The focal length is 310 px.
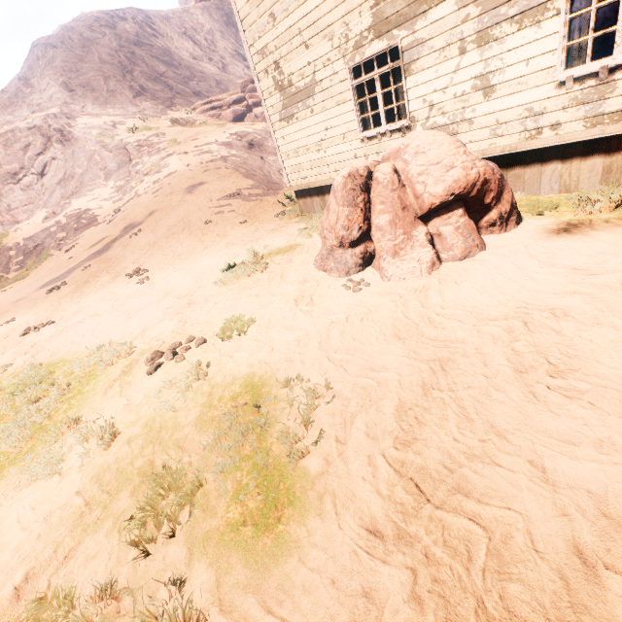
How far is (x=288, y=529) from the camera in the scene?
2.08m

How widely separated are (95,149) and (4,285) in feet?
45.8

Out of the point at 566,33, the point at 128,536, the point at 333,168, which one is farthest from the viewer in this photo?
the point at 333,168

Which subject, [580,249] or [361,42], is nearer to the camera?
[580,249]

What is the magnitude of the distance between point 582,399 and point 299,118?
30.4 ft

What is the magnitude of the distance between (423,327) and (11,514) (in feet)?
14.7

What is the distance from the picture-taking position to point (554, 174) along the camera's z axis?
18.9ft

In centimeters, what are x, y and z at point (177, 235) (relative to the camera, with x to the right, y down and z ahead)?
(-550, -310, 1279)

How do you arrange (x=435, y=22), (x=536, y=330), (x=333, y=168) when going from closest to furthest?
(x=536, y=330) < (x=435, y=22) < (x=333, y=168)

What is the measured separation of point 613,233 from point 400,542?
483cm

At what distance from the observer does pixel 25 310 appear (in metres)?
9.98

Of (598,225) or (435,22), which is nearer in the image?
(598,225)

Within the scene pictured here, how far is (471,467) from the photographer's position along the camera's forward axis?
2.09m

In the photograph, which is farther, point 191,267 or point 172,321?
point 191,267

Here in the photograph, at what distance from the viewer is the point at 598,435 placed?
2.05 m

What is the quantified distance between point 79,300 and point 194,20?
6613 centimetres

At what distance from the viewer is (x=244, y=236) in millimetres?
10797

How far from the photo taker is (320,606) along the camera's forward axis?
1697 mm

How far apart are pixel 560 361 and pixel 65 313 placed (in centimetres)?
1054

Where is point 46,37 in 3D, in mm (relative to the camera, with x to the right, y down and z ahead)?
(-30976, -31999, 36375)

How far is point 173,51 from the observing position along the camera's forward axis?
44281 millimetres

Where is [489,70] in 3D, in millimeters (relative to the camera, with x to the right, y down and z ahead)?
(3179, -4287, 5543)

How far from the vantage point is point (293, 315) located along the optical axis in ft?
15.5
